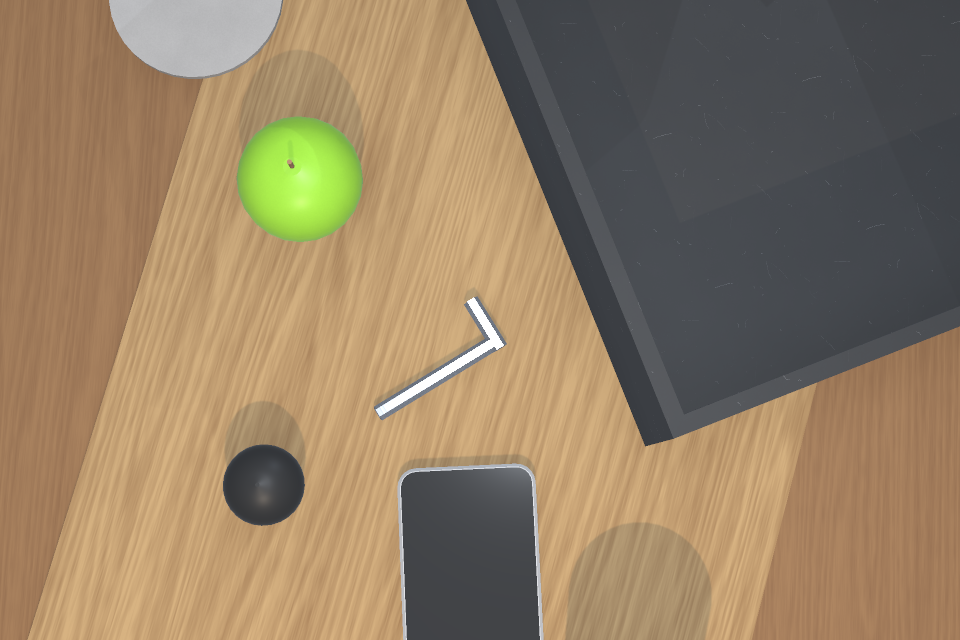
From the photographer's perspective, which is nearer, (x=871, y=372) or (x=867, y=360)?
(x=867, y=360)

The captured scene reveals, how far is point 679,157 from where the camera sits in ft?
2.574

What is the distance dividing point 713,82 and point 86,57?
0.354 m

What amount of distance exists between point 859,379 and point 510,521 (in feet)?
0.679

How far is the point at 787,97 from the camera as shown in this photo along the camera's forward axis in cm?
78.8

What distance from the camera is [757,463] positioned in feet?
2.517

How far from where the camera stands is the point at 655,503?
2.510 feet

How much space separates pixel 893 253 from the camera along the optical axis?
777mm

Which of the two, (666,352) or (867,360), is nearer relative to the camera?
(867,360)

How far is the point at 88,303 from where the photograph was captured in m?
0.783

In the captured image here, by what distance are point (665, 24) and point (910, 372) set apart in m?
0.236

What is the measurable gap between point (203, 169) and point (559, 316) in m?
0.215

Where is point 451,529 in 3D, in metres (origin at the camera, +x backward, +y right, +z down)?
(-0.756, -0.015, 0.112)

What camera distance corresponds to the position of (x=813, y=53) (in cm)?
79.1

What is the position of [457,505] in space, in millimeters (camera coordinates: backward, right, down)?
(-758, -12, 100)

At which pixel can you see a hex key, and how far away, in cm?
[450,366], 76.7 cm

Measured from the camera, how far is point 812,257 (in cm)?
77.7
